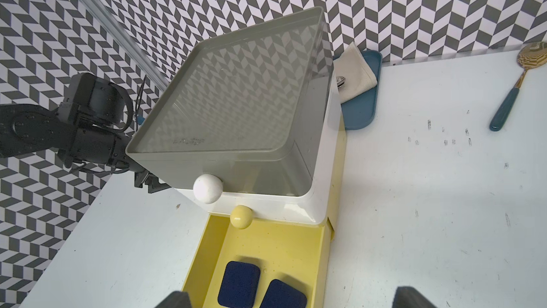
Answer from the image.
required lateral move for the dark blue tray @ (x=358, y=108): right
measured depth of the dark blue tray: 0.436 m
